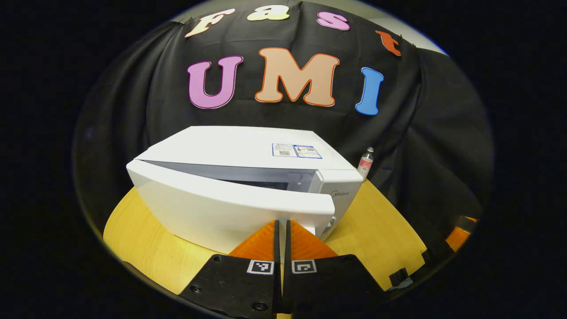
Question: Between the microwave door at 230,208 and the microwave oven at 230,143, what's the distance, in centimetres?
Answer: About 15.8 centimetres

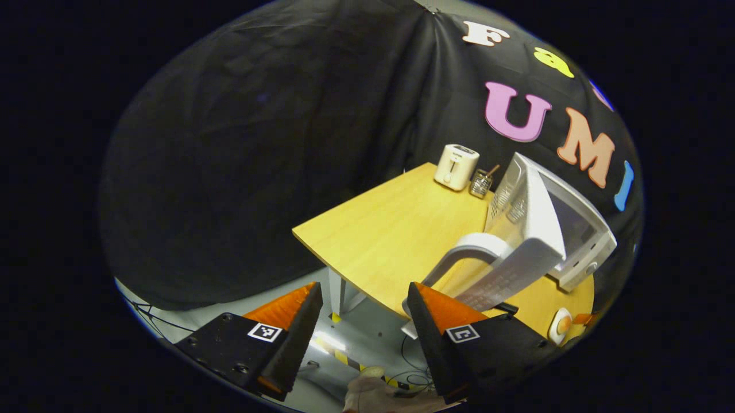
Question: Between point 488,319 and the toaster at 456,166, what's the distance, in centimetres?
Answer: About 61.1 centimetres

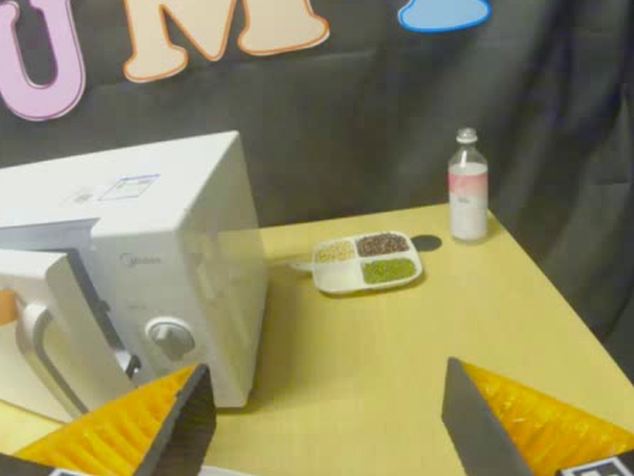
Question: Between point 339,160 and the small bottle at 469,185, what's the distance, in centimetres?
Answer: About 23.8 centimetres

